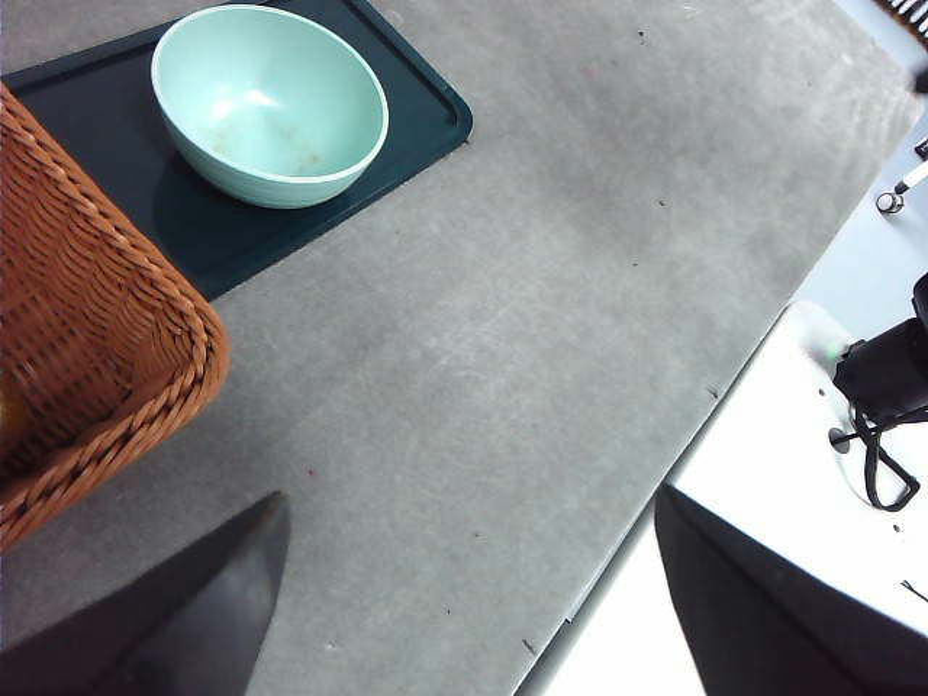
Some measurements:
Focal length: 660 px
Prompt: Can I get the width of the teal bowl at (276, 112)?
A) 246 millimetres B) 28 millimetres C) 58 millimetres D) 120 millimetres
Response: D) 120 millimetres

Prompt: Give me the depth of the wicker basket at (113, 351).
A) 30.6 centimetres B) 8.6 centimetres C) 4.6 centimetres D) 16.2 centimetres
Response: A) 30.6 centimetres

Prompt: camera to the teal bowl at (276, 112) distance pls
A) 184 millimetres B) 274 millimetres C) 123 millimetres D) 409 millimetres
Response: D) 409 millimetres

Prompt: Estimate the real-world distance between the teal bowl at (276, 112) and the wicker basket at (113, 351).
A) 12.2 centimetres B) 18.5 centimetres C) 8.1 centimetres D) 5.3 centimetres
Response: B) 18.5 centimetres

